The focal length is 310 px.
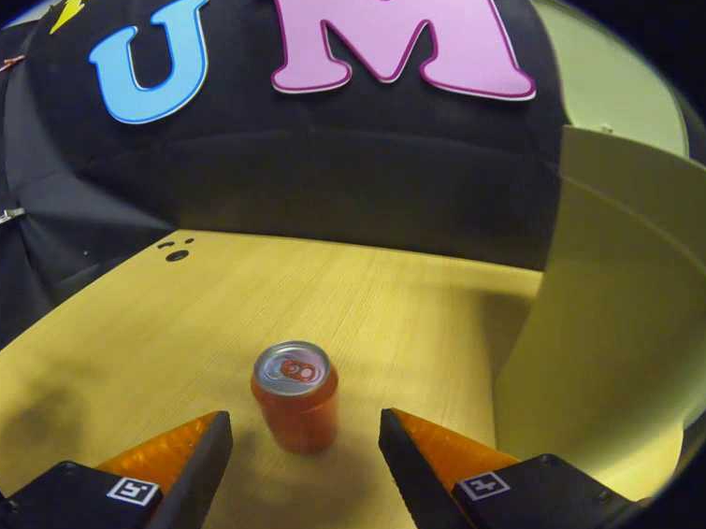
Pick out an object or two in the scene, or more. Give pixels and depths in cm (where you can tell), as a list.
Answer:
- pop can (294, 395): 16.5 cm
- wooden desktop (150, 336): 34.8 cm
- bin (622, 318)

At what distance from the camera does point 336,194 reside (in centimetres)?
51.1

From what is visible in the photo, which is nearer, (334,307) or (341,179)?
(334,307)

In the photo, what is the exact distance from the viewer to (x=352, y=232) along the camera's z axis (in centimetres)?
57.1

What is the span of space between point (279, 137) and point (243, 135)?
65 millimetres

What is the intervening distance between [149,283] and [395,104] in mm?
551

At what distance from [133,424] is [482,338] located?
0.442 meters

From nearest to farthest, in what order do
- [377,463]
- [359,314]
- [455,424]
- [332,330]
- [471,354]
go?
[377,463] → [455,424] → [471,354] → [332,330] → [359,314]

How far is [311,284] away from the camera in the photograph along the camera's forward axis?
0.479 metres

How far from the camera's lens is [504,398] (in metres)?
0.238

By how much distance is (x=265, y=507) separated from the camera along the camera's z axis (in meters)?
0.162

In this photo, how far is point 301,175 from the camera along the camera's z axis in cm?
49.2

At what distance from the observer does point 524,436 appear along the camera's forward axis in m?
0.170

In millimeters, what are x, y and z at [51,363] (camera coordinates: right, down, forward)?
(-463, 165, 264)

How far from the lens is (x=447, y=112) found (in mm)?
349

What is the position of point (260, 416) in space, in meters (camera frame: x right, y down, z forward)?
(-0.087, 0.171, 0.254)

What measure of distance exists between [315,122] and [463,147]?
217mm

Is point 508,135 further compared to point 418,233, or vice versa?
point 418,233
